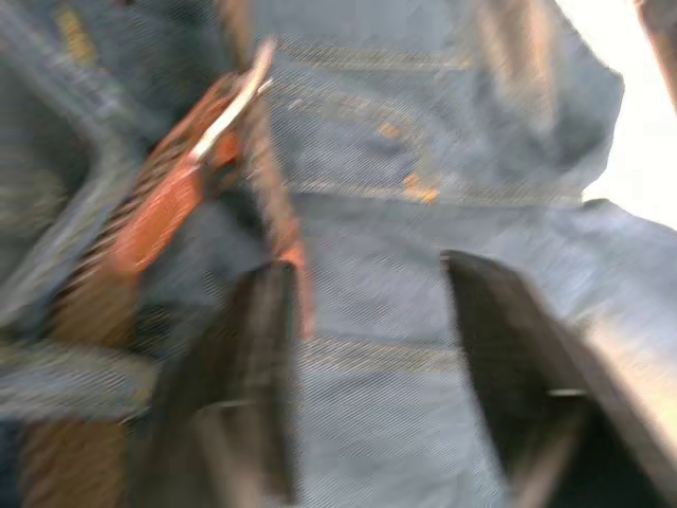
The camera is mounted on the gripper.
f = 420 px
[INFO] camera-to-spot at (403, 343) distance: 18.1 centimeters
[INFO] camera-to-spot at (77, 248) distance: 10.4 centimeters
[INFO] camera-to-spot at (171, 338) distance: 13.0 centimeters
